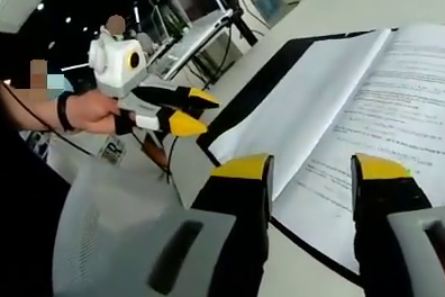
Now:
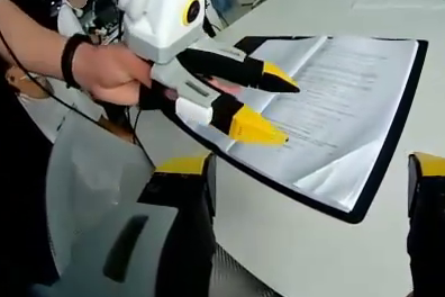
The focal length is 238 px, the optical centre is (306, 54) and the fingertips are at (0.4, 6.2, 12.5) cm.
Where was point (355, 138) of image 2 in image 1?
out of view
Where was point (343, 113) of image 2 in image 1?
[435, 150]
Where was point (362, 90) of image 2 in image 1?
out of view
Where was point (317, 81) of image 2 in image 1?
[388, 99]
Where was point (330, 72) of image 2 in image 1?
[405, 83]
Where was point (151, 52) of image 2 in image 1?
[114, 91]
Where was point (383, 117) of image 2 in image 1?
out of view
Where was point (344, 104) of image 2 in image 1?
[434, 134]
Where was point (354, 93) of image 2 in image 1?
out of view
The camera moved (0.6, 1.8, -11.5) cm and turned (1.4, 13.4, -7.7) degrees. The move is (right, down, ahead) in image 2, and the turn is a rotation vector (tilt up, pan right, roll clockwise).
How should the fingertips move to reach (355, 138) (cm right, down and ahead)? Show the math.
In image 1: out of view, so can't triangulate
Estimated depth ≈ 25.2 cm
Right of the camera ≈ 5.5 cm
Down from the camera ≈ 9.5 cm
From the fingertips = (right, down, depth) − fingertips = (5.5, 9.5, 25.2) − (0.4, 6.2, 12.5) = (5.1, 3.3, 12.7) cm
Between the fingers? no
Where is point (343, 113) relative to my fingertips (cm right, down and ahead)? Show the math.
In image 1: (435, 150)
Lens distortion: too large to triangulate
Estimated depth ≈ 29.5 cm
Right of the camera = (x − centre x) × depth / focal length = (343 − 306) × 29.5 / 238 = 4.6 cm
Down from the camera = (y − centre y) × depth / focal length = (113 − 54) × 29.5 / 238 = 7.3 cm
From the fingertips = (right, down, depth) − fingertips = (4.6, 7.3, 29.5) − (0.4, 6.2, 12.5) = (4.2, 1.1, 17.0) cm
Between the fingers? no
